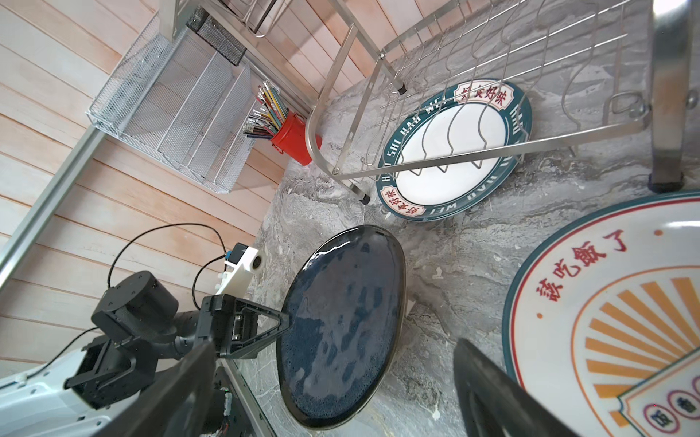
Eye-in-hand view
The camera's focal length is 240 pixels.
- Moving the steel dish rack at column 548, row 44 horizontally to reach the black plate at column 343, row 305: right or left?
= left
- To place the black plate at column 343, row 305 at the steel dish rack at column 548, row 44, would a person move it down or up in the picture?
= up
